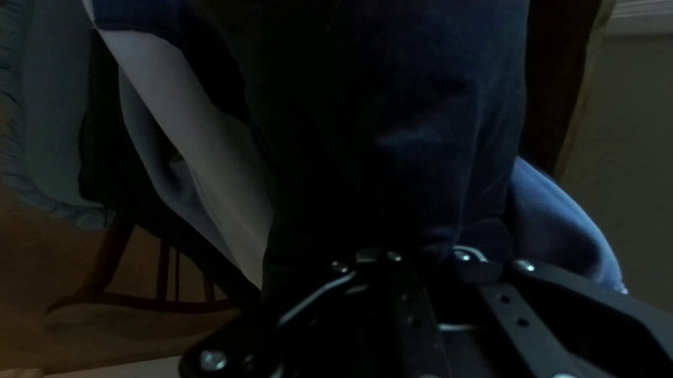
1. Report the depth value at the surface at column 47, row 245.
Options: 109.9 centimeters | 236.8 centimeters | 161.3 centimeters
109.9 centimeters
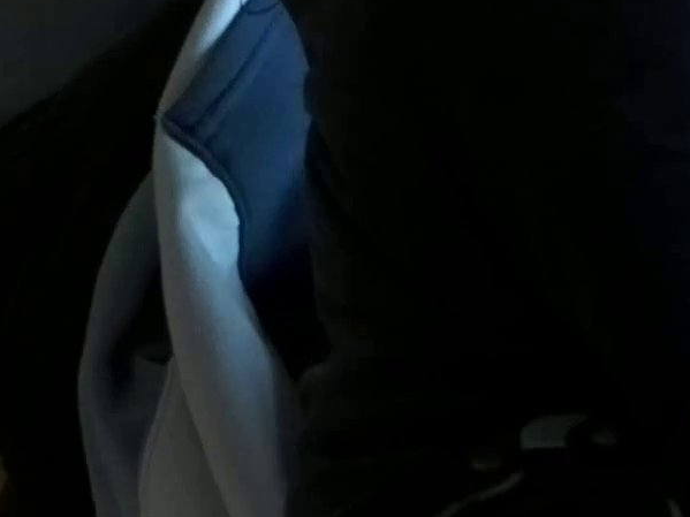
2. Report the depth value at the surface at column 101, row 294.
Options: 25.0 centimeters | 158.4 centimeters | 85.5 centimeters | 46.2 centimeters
46.2 centimeters
